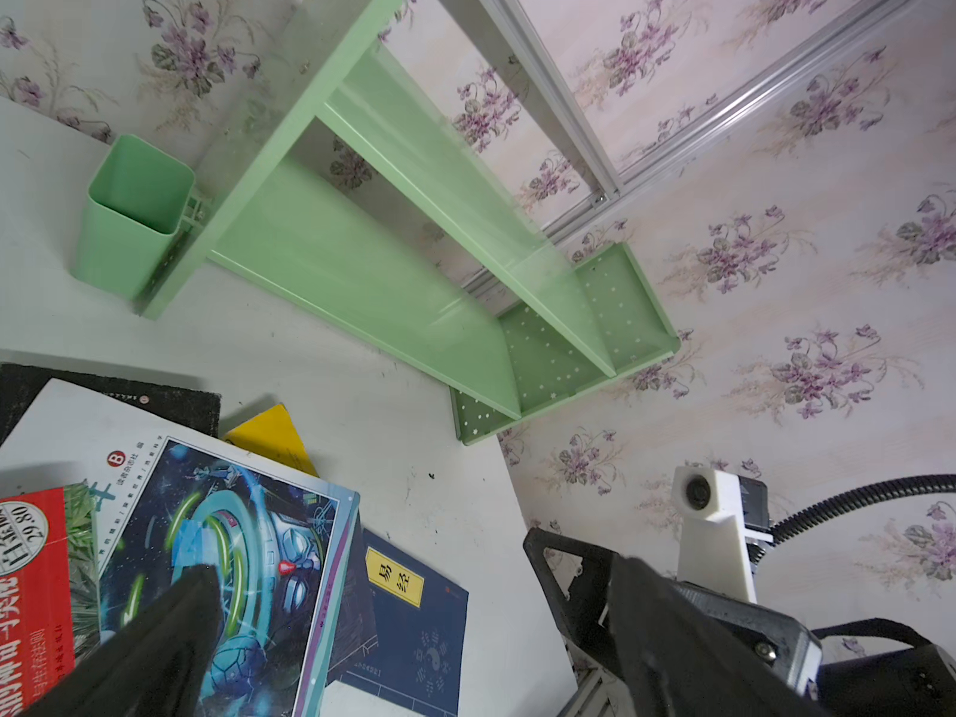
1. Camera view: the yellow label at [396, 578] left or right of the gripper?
The yellow label at [396, 578]? left.
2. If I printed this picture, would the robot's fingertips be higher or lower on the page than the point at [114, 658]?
The robot's fingertips are higher in the picture.
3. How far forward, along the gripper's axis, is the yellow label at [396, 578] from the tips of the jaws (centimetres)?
Approximately 24.1cm.
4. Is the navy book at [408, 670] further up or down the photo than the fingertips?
In the photo, the navy book at [408, 670] appears further down.
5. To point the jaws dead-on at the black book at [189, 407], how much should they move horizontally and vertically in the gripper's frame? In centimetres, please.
It's 20.1cm to the left and 11.0cm down.
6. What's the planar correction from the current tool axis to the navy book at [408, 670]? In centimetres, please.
The gripper should go 1.2cm to the left and 38.7cm down.
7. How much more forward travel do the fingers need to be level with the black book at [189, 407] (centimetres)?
23.2cm from the fingertips.
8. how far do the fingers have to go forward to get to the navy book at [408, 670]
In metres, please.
It's 0.177m.
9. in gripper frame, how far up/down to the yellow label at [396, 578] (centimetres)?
You'd move 33.7cm down.
